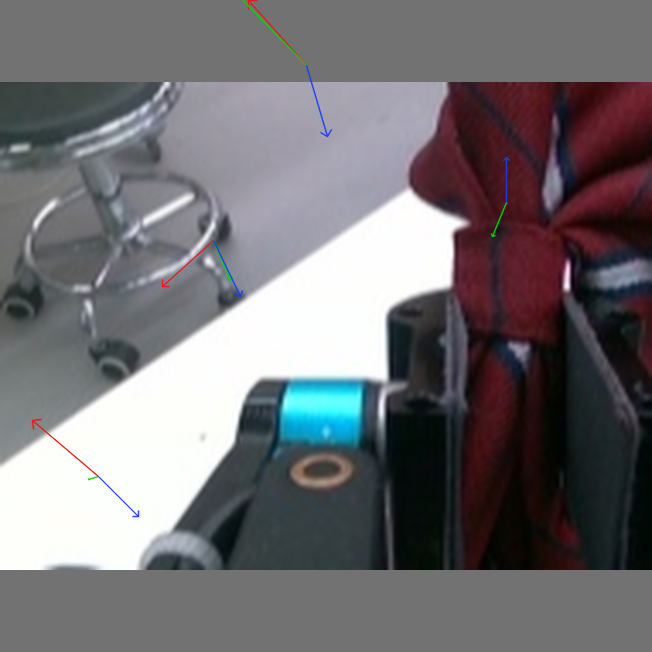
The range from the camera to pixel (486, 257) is 94 millimeters.
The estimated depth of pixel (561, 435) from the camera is 96 millimeters.
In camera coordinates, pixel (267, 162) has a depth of 1638 millimeters.
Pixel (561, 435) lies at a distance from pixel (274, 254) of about 1332 millimeters.
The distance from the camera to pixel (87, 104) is 1004 millimeters.
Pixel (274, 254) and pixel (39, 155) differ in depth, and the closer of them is pixel (39, 155).
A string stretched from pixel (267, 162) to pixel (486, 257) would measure 1588 millimeters.
